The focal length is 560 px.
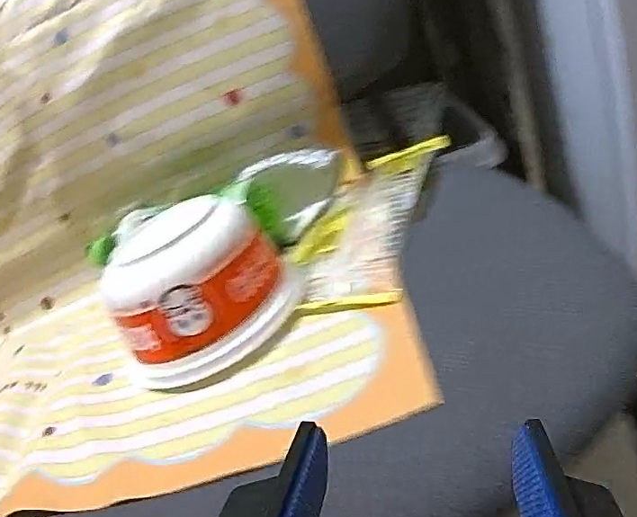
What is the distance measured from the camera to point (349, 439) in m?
0.26

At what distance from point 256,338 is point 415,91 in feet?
2.23

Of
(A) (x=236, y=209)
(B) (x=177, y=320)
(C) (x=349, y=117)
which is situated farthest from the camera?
(C) (x=349, y=117)

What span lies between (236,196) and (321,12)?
191 millimetres

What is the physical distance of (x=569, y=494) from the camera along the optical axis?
0.08 m

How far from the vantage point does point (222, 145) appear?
1.706 ft

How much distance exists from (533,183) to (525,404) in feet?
1.83

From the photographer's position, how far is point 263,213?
17.94 inches

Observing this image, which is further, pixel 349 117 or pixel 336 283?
pixel 349 117

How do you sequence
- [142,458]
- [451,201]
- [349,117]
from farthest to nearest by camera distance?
[349,117], [451,201], [142,458]

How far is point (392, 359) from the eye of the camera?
290 mm

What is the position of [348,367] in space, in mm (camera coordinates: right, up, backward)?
(16, -59, -299)

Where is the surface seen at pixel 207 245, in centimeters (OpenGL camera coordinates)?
(-6.8, 0.8, -33.3)

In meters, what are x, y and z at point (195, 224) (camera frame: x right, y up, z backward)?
(-0.077, 0.022, -0.342)

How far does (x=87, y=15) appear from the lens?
0.47 metres

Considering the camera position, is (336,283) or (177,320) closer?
(177,320)

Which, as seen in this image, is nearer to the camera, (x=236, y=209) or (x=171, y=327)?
(x=171, y=327)

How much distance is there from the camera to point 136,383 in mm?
368

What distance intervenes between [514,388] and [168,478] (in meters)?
0.19

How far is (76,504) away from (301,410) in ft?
0.49

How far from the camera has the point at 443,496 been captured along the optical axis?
217 mm

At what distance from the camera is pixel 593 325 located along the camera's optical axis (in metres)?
0.25

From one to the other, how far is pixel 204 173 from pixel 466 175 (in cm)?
25.1
